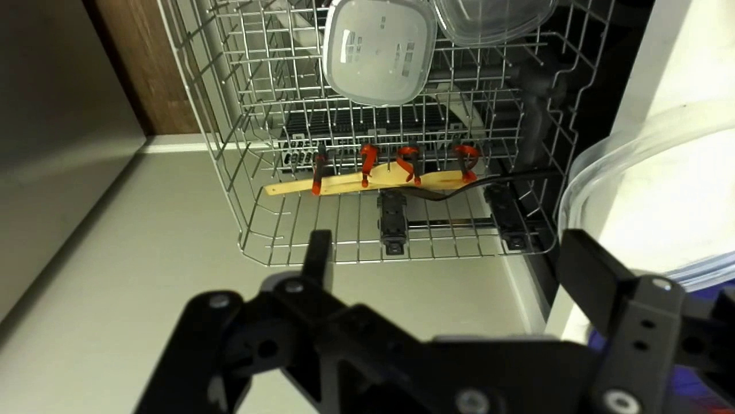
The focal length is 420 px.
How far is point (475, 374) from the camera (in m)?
0.081
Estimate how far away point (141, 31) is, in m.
1.225
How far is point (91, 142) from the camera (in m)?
1.085
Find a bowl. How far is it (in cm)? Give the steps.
Position in the image: (378, 54)
Edges: (322, 53), (433, 53)
Apparent size = 433 - 322 = 111 px
True size ≈ 15.1 cm
Depth = focal length * true size / apparent size = 420 * 15.1 / 111 = 57.1 cm
